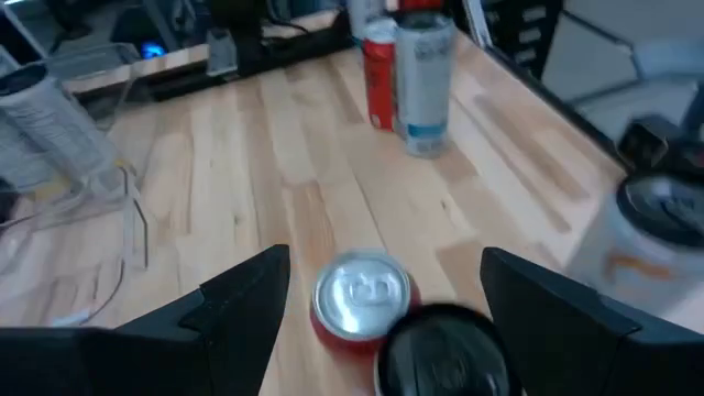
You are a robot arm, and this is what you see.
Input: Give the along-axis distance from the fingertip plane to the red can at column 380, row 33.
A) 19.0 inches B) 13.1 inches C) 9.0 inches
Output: B
